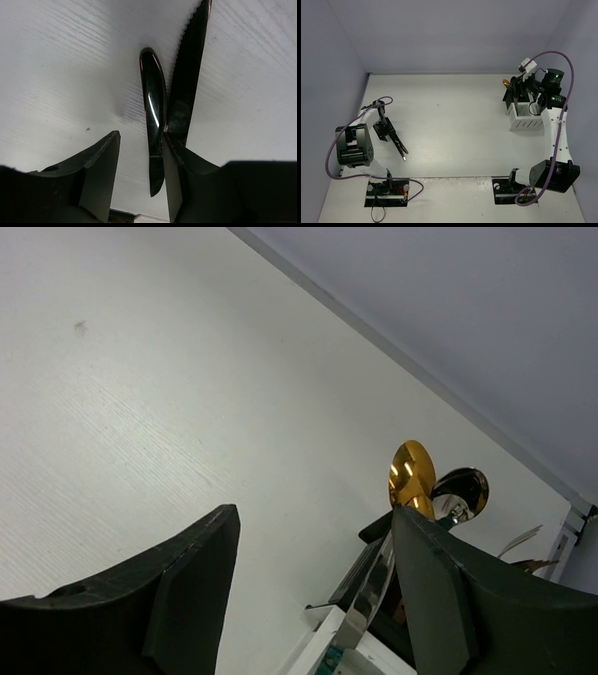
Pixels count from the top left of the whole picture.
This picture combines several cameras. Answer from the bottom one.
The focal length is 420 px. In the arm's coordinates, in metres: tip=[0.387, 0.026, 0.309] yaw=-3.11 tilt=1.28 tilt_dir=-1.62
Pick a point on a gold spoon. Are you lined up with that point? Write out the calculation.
Gold spoon: pixel (412, 473)
Going straight down, the gripper lands at: (240, 595)
Offset right in the image ≈ 0.117 m
Offset up in the image ≈ 0.080 m
Image right, in the arm's axes = (cos(yaw), sin(yaw)) = (cos(-3.11), sin(-3.11)) = (-1.000, -0.032)
Image up, in the arm's axes = (-sin(yaw), cos(yaw)) = (0.032, -1.000)
Move = offset right · image right + offset up · image up = 0.117 · (-1.000, -0.032) + 0.080 · (0.032, -1.000) = (-0.114, -0.084) m
Goal = tip + move = (0.387, 0.026) + (-0.114, -0.084) = (0.273, -0.058) m
Distance to move = √((-0.114)² + (-0.084)²) = 0.142 m
Lined up (within 0.02 m)? 0.142 ≥ 0.02, so no
